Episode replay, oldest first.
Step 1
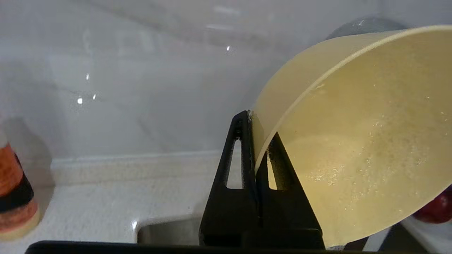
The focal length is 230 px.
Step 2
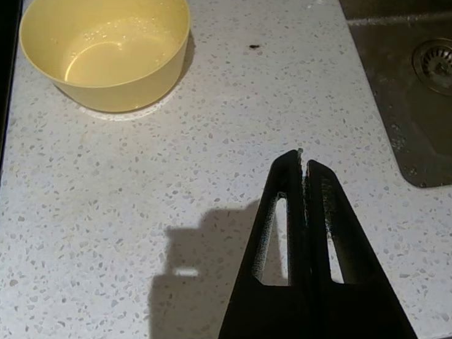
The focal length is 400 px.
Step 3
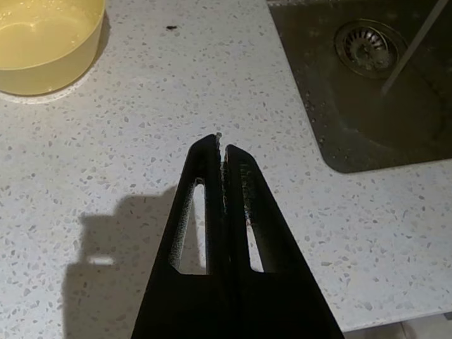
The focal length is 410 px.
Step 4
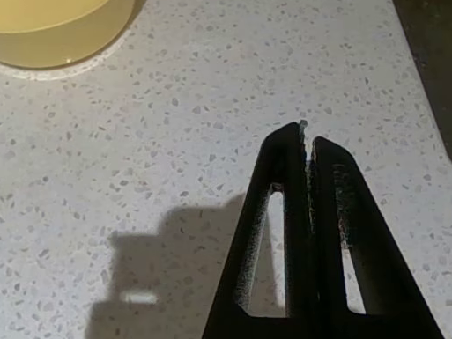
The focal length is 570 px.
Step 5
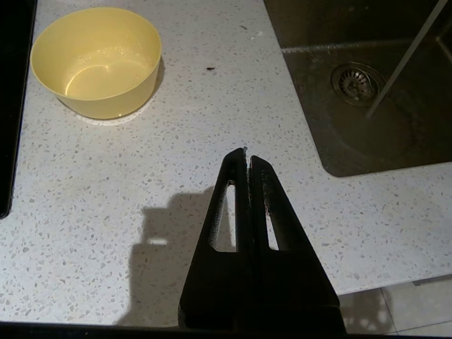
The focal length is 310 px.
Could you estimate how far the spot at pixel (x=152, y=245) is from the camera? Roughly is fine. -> 10 inches
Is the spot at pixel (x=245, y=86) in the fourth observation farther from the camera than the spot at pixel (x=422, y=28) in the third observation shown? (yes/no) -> no
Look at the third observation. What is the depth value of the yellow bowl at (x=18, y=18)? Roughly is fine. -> 13 inches
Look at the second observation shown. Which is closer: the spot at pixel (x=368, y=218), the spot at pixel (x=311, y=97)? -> the spot at pixel (x=368, y=218)
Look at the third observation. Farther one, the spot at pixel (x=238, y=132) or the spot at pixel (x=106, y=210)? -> the spot at pixel (x=238, y=132)
